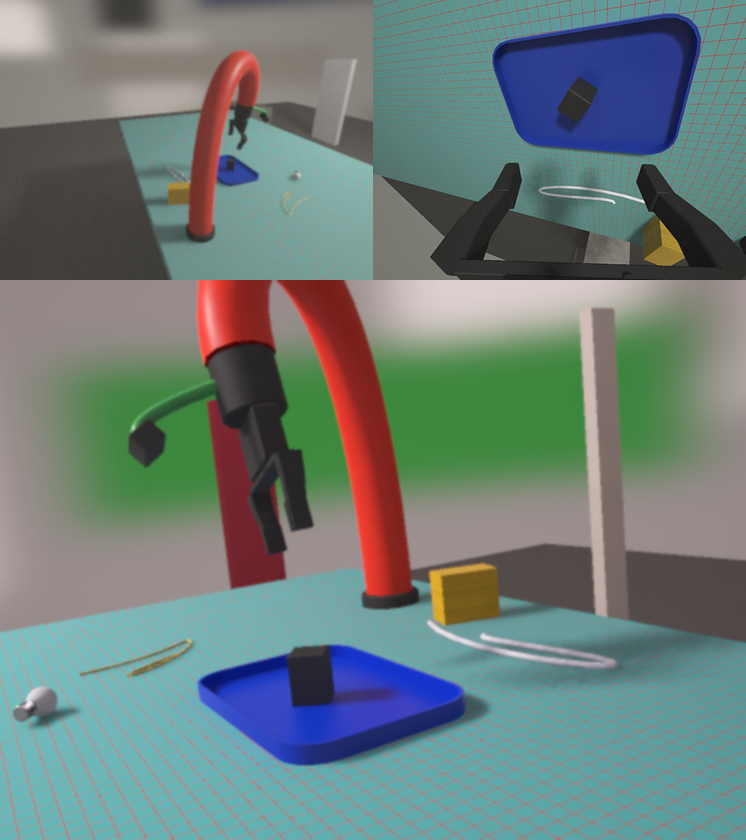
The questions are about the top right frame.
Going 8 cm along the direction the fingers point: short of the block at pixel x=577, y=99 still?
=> Yes.
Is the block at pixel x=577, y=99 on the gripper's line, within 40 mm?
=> Yes.
